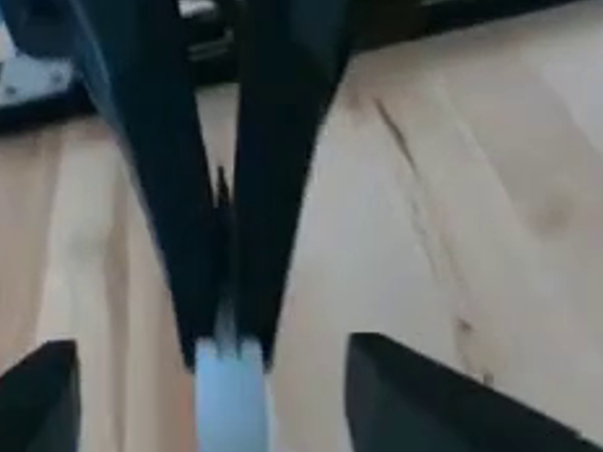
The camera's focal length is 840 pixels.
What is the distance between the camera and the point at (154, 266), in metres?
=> 0.396 metres
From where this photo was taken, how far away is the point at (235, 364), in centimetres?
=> 10.6 centimetres
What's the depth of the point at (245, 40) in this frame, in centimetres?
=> 11.2 centimetres
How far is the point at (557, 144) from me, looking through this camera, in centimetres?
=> 41.9 centimetres
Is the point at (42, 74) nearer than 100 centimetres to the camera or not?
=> yes
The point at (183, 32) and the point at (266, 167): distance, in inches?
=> 0.8 inches
